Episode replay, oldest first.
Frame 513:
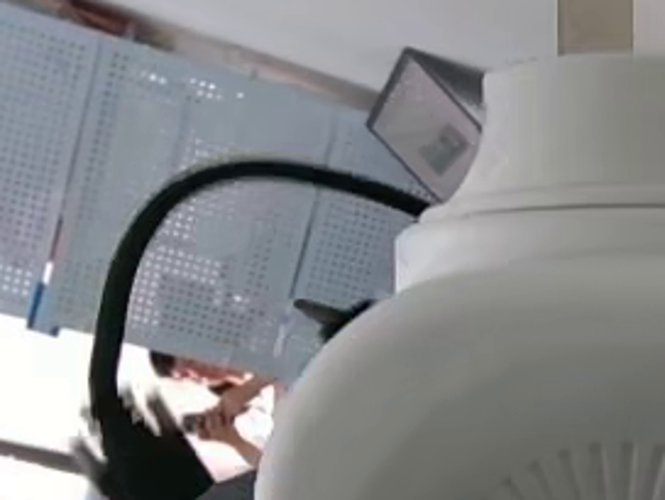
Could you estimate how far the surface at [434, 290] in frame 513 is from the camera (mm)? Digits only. 71
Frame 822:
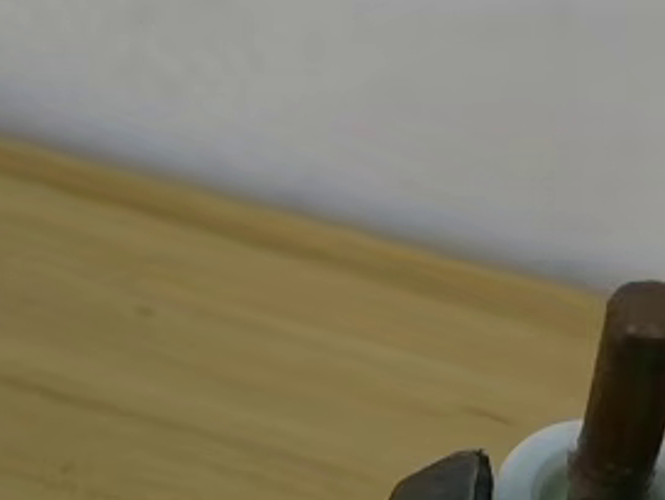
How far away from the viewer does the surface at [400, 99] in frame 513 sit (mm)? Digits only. 1080
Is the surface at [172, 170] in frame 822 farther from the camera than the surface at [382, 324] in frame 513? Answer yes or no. yes
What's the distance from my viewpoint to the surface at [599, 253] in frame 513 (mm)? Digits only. 71
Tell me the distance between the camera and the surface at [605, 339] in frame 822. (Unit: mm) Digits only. 73
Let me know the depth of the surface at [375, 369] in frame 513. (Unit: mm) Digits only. 70
